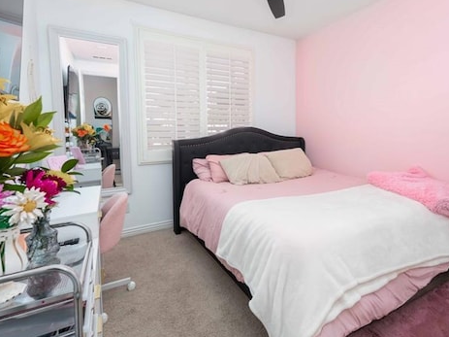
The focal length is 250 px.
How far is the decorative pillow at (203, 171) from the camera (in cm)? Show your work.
Endpoints: (202, 158), (202, 180)
Actual size ~ 24.8 cm
Apparent size = 180 - 158 = 22 px
Distance from the camera = focal length * actual size / apparent size = 250 * 24.8 / 22 = 281.8 cm
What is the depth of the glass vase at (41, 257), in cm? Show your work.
Endpoints: (45, 212), (45, 297)
Actual size ~ 31.1 cm
Apparent size = 297 - 212 = 85 px
Distance from the camera = focal length * actual size / apparent size = 250 * 31.1 / 85 = 91.5 cm
